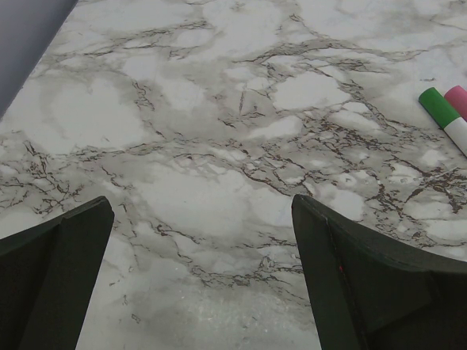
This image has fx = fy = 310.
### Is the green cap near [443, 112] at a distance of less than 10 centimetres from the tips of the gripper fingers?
No

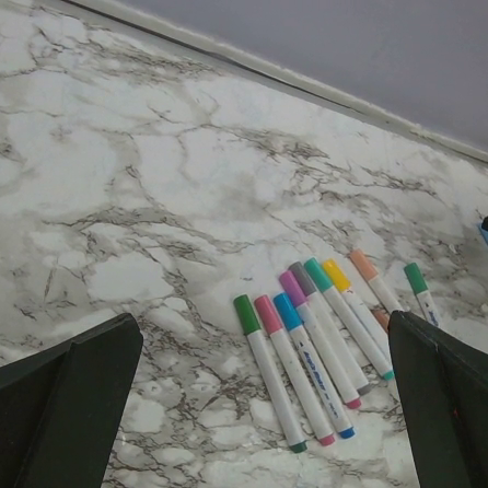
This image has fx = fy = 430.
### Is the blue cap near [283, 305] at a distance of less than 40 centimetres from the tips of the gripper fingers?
Yes

